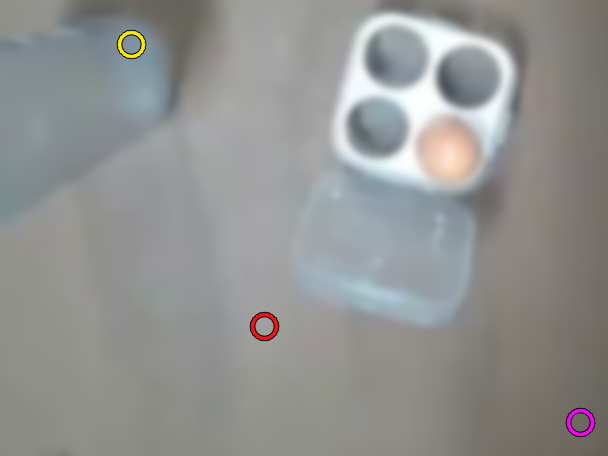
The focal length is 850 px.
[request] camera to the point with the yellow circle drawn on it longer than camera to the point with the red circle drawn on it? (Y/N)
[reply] N
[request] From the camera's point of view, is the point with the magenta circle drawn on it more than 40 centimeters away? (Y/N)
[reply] Y
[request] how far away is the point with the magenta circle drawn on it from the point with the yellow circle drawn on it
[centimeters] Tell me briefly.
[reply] Straight line: 40.6 centimeters.
